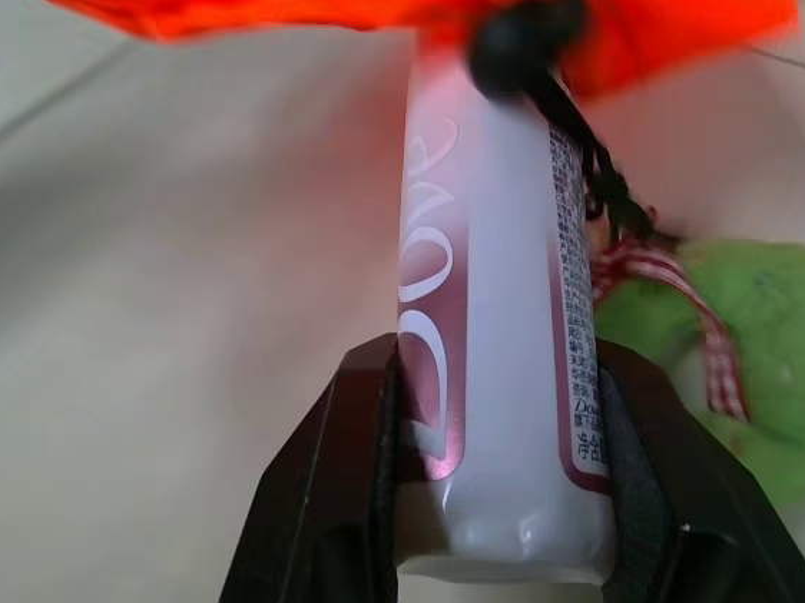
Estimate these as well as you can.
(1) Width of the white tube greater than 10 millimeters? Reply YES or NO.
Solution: YES
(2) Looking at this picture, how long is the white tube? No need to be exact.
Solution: 73 millimeters
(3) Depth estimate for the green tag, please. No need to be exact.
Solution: 116 millimeters
